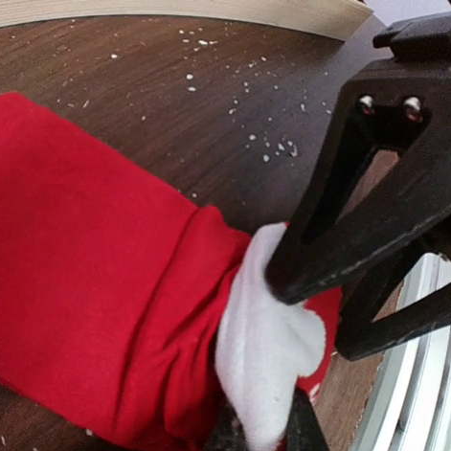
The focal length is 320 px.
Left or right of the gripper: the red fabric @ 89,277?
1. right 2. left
2
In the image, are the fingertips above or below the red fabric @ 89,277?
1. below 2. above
1
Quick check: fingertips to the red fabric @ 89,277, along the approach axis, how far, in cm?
1.2 centimetres
